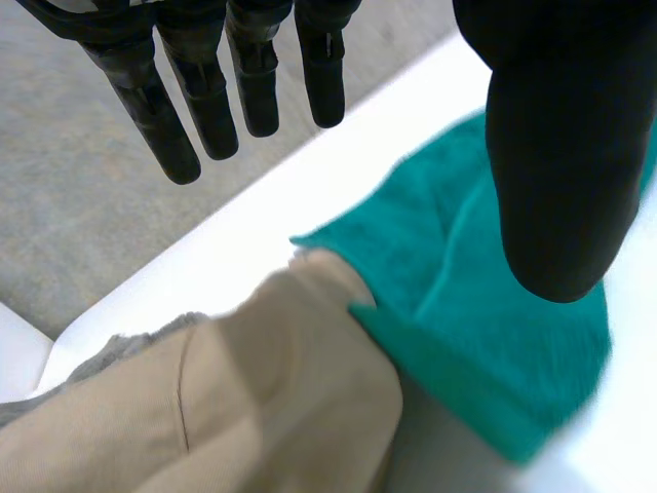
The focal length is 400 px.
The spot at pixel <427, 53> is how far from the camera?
About 77.1 centimetres.

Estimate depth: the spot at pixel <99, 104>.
Around 60.2 centimetres.

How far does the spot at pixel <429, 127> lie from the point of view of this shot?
That's 56.2 centimetres.

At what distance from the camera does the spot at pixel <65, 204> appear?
Looks like 64.1 centimetres.

